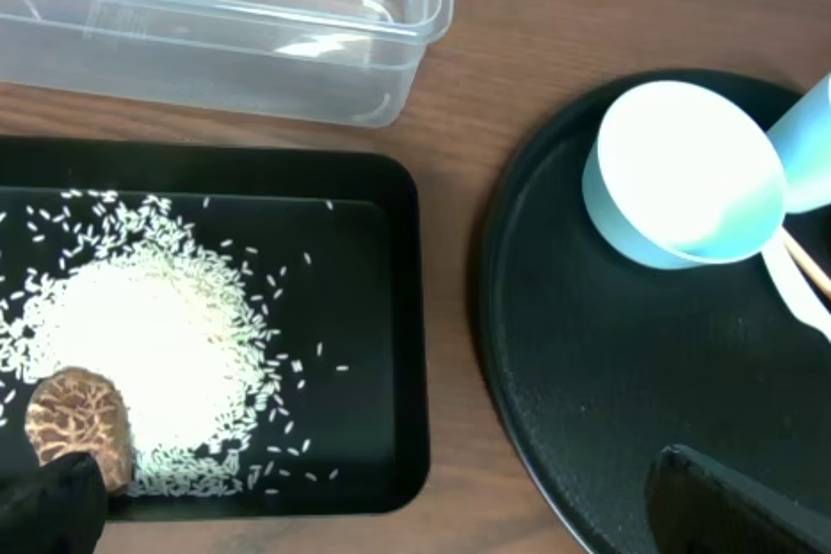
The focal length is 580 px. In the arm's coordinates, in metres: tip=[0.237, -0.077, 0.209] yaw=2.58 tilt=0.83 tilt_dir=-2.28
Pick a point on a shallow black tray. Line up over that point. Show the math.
Shallow black tray: at (645, 360)
Where the gripper would land: (308, 487)
Offset right in the image ≈ 0.195 m
Offset up in the image ≈ 0.072 m
Image right, in the arm's axes = (cos(yaw), sin(yaw)) = (cos(2.58), sin(2.58)) = (-0.846, 0.533)
Image up, in the arm's axes = (-sin(yaw), cos(yaw)) = (-0.533, -0.846)
Move = offset right × image right + offset up × image up = 0.195 × (-0.846, 0.533) + 0.072 × (-0.533, -0.846) = (-0.203, 0.043) m
Goal = tip + move = (0.237, -0.077) + (-0.203, 0.043) = (0.034, -0.034) m
Distance to move = √((-0.203)² + 0.043²) = 0.208 m
Lined up before moving (within 0.02 m)? 0.208 ≥ 0.02, so no
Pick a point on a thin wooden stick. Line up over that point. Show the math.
Thin wooden stick: at (806, 264)
Where the gripper would land: (308, 487)
Offset right in the image ≈ 0.316 m
Offset up in the image ≈ 0.138 m
Image right, in the arm's axes = (cos(yaw), sin(yaw)) = (cos(2.58), sin(2.58)) = (-0.846, 0.533)
Image up, in the arm's axes = (-sin(yaw), cos(yaw)) = (-0.533, -0.846)
Move = offset right × image right + offset up × image up = 0.316 × (-0.846, 0.533) + 0.138 × (-0.533, -0.846) = (-0.341, 0.052) m
Goal = tip + move = (0.237, -0.077) + (-0.341, 0.052) = (-0.104, -0.025) m
Distance to move = √((-0.341)² + 0.052²) = 0.345 m
Lined up before moving (within 0.02 m)? 0.345 ≥ 0.02, so no
